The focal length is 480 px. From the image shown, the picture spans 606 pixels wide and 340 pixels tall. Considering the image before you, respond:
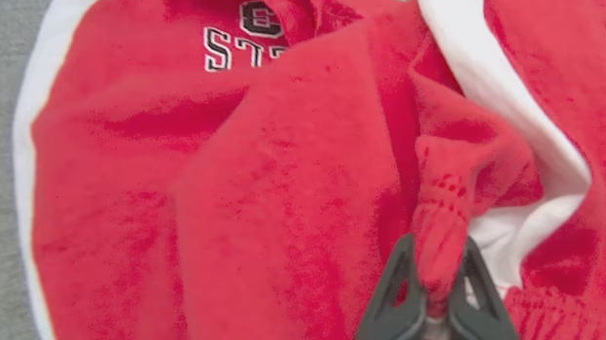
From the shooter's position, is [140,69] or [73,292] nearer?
[73,292]

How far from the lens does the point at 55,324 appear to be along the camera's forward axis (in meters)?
0.122

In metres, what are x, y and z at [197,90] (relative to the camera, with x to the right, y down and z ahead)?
(-0.031, -0.024, 0.164)

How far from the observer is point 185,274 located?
4.46 inches

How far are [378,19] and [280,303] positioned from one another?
0.344 feet

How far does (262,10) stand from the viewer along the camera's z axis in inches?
8.44

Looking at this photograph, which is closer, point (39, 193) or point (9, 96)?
point (39, 193)

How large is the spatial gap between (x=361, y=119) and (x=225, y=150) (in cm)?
3.6

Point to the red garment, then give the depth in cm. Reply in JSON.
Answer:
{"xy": [285, 209], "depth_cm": 12.1}

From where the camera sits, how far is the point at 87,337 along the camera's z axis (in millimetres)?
120

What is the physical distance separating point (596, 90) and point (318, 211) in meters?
0.090

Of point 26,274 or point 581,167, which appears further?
point 26,274

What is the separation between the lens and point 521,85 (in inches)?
5.06

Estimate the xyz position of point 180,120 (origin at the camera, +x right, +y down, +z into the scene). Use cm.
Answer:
(-3.6, -1.5, 16.2)

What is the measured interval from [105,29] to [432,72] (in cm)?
11.9

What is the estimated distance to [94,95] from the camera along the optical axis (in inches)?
6.60

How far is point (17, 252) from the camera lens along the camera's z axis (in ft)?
0.455

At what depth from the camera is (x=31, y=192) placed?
0.485 ft
